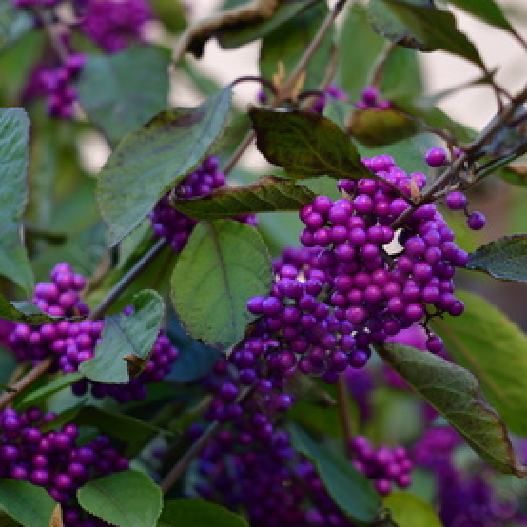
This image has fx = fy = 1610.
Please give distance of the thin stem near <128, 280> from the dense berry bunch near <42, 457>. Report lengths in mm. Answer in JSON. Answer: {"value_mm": 54}
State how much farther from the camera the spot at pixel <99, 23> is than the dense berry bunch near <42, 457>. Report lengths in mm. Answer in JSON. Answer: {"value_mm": 221}
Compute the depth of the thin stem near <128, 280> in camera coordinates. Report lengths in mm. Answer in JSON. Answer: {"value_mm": 423}
